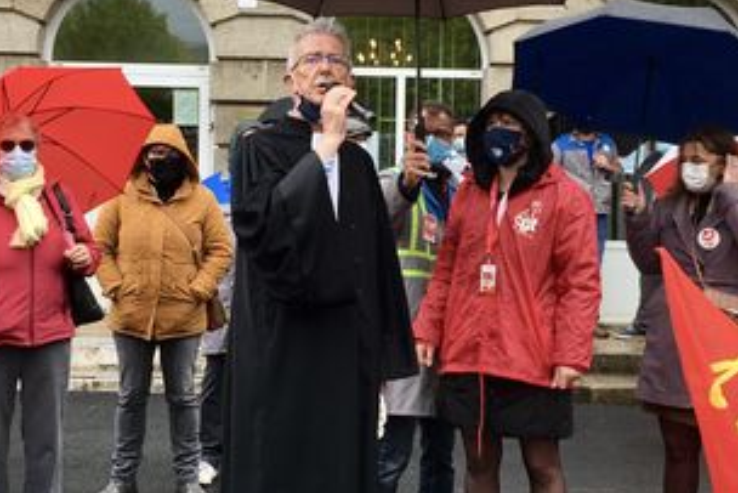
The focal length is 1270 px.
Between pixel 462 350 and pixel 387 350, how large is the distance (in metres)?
0.50

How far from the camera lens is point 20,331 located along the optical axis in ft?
17.9

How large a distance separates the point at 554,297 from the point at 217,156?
9055 millimetres

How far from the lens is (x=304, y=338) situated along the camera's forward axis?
14.0 feet

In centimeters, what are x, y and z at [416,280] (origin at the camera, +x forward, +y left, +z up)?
(561, -21, -15)

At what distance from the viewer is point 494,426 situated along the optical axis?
5.01 m

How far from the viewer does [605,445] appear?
28.1 feet

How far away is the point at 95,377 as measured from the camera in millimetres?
10343

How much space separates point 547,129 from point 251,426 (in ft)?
5.55

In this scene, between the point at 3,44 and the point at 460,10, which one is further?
the point at 3,44

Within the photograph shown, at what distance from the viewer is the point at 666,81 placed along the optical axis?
5.71m

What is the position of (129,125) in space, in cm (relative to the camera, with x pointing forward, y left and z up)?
(593, 112, 57)

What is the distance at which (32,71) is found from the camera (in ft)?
18.4

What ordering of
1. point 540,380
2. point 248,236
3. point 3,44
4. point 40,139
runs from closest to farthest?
point 248,236
point 540,380
point 40,139
point 3,44

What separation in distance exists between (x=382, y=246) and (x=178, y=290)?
2357 mm

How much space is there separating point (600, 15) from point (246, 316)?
220 centimetres

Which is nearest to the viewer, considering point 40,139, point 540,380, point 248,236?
point 248,236

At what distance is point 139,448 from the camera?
22.5 ft

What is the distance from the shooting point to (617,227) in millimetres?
13761

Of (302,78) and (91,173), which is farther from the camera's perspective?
(91,173)

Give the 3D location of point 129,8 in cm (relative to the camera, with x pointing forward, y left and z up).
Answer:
(1384, 263, 262)

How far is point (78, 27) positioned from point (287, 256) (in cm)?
1044

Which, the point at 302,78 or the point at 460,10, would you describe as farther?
the point at 460,10
